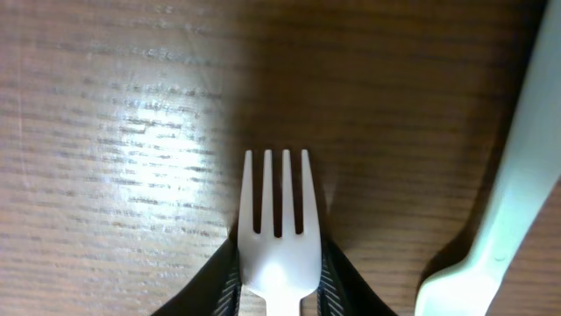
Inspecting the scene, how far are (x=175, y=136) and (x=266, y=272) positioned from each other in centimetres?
4.8

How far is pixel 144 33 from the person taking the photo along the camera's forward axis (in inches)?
2.58

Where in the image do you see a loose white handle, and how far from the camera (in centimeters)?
(514, 193), 7.4 centimeters

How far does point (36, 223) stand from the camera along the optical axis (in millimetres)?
92

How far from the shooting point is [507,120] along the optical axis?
74 mm

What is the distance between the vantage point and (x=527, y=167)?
7.1 centimetres

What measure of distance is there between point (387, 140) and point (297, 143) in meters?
0.024

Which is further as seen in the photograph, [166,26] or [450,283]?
[450,283]

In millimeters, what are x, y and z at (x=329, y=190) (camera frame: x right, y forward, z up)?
(15, 84, -10)

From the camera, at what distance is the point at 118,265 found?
100 mm

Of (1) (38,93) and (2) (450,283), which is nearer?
(1) (38,93)

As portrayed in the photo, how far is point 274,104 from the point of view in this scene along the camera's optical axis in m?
0.073

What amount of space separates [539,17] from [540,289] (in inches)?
3.74

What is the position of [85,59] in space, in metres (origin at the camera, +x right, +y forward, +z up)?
(-0.047, 0.068, 0.024)

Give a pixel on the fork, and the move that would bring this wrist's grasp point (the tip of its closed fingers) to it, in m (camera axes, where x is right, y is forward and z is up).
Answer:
(280, 259), offset (0.001, -0.009, 0.004)

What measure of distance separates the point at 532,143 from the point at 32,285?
16.6 centimetres

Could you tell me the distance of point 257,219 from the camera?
0.286 feet

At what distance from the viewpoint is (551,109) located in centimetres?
6.6

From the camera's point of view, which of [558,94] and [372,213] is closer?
[558,94]
